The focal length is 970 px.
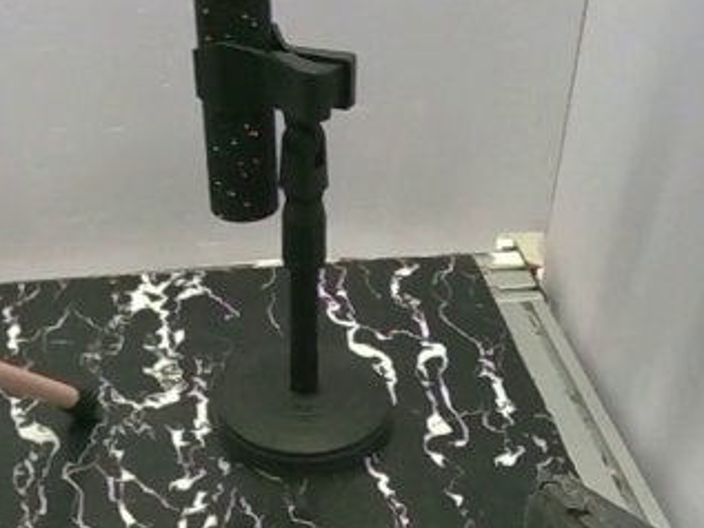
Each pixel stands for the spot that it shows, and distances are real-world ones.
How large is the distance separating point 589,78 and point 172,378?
0.356m

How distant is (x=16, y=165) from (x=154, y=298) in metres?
0.138

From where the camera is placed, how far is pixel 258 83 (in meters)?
0.487

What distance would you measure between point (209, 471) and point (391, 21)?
34.1cm

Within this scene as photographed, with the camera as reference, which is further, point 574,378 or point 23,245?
point 23,245

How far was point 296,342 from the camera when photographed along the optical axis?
0.567 meters

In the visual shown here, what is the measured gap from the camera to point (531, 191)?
78.1cm

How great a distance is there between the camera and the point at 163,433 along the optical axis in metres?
0.577

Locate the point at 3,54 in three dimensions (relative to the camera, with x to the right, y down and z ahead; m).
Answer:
(-0.238, -0.142, 0.663)

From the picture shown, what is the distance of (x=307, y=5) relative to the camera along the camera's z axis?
2.242 ft

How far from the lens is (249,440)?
0.554 meters

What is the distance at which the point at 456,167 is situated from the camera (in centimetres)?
76.0

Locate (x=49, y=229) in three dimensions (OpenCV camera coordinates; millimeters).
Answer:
(-229, -25, 726)

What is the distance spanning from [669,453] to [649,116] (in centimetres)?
20.4

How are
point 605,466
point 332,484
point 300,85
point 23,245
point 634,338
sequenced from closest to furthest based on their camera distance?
point 300,85 → point 332,484 → point 605,466 → point 634,338 → point 23,245

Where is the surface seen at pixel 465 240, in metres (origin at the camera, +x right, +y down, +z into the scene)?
(0.090, -0.017, 0.791)

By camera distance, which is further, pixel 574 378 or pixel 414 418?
pixel 574 378

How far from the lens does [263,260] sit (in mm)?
760

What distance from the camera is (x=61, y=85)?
678 millimetres

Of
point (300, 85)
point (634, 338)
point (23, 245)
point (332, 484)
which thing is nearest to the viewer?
point (300, 85)

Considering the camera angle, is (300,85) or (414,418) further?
(414,418)

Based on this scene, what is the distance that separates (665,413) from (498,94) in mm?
274
